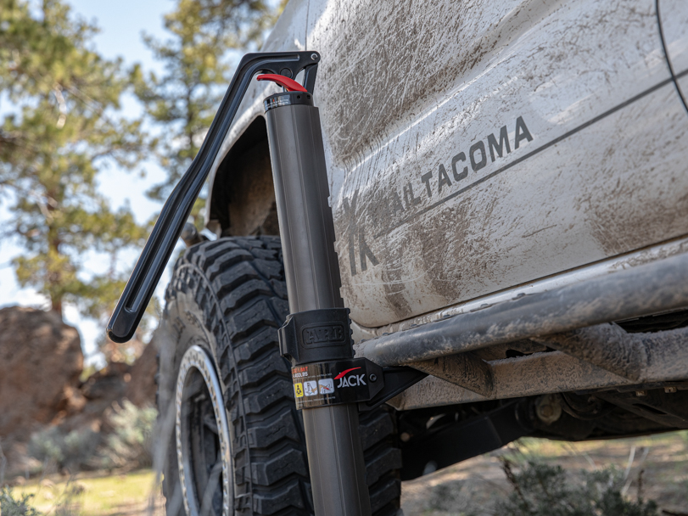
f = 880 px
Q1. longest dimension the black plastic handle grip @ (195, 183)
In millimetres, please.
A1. 452 mm.

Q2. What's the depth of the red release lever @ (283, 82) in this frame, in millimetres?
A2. 1187 mm.

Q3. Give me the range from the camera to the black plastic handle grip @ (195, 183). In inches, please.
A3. 47.8 in.

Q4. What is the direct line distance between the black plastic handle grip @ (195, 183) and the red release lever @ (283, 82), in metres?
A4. 0.184 m.

